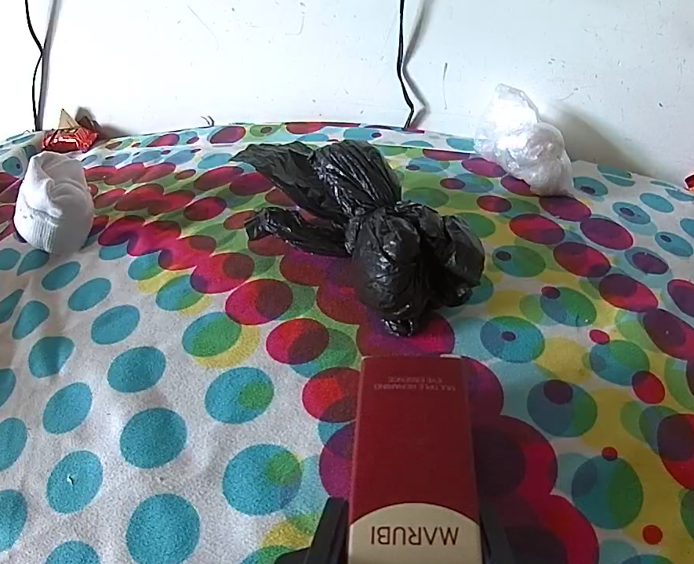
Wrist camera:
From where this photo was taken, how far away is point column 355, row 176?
8.1 inches
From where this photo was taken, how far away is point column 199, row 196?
11.0 inches
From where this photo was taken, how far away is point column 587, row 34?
10.1 inches
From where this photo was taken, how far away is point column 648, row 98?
10.4 inches
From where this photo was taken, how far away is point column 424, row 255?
6.5 inches
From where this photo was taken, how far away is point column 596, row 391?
5.9 inches
